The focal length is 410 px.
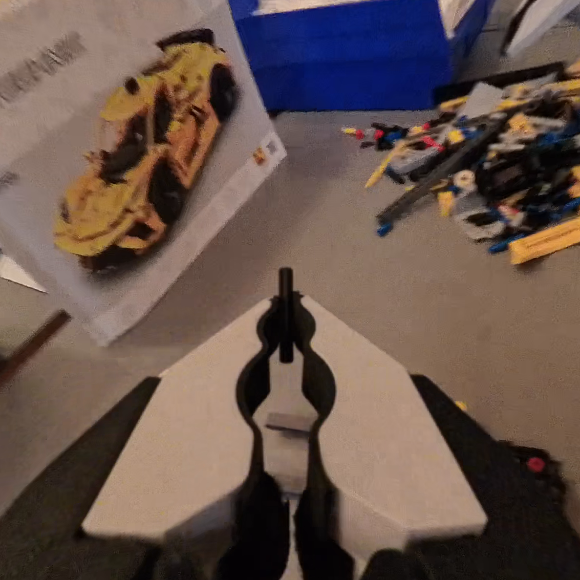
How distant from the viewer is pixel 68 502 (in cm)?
6.4

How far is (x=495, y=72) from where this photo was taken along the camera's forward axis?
0.466m

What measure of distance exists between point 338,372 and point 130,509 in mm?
52

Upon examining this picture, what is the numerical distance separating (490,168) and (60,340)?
0.363 m

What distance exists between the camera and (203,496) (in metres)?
0.065

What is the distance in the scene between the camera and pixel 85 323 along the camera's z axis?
0.302 meters

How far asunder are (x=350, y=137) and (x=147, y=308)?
273mm

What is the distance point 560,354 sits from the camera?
0.757ft

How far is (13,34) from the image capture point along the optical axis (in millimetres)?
243

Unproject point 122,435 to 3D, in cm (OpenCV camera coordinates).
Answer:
(-3.3, 2.9, 7.7)

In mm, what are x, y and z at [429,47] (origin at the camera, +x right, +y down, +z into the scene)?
(127, -215, 402)

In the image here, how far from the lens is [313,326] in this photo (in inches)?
4.57

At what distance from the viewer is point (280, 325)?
0.132 m

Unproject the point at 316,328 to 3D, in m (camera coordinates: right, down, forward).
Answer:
(0.007, 0.012, 0.114)

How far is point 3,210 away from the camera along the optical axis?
247 millimetres
